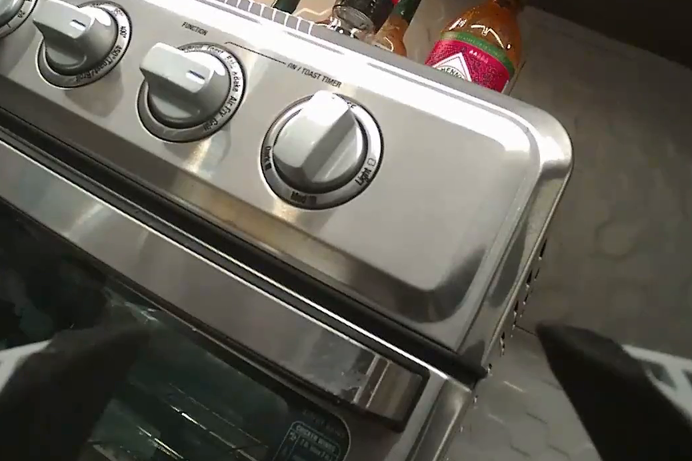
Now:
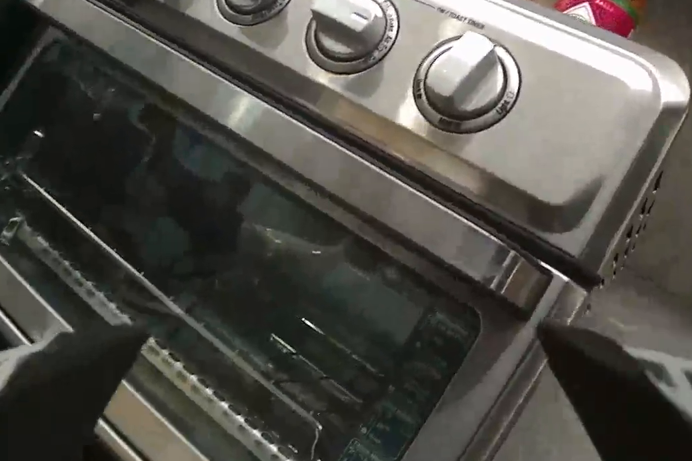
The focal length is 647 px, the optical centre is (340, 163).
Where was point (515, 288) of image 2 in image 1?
[382, 398]
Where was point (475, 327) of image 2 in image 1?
[342, 442]
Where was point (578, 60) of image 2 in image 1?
[447, 120]
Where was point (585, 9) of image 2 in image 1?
[458, 61]
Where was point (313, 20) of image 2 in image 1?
[145, 80]
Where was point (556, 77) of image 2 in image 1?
[422, 139]
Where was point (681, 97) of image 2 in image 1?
[563, 156]
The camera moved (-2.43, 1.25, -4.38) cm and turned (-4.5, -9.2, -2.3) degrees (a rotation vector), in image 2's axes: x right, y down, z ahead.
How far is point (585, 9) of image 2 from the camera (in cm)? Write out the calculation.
Match in image 1: (458, 61)
Lens distortion: small
With the camera's turn undone = (458, 61) rotated by (4.5, 9.2, 2.3) degrees = (578, 10)
Disparity in x = 578 - 585 = -7 px, too small to triangulate
Depth by eye ≈ 49.7 cm
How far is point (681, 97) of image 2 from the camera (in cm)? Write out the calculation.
Match in image 1: (563, 156)
Lens distortion: too large to triangulate
Depth by eye ≈ 28.1 cm
